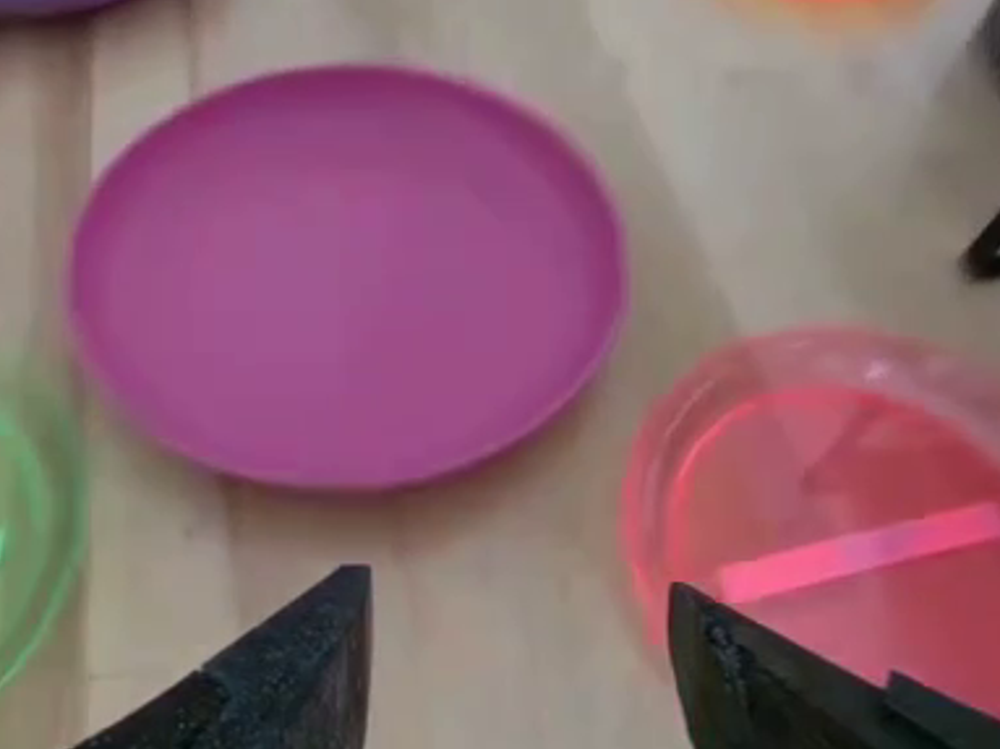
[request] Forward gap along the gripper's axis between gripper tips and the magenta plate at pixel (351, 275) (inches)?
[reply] 8.5 inches
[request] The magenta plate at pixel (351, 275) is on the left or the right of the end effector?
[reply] left
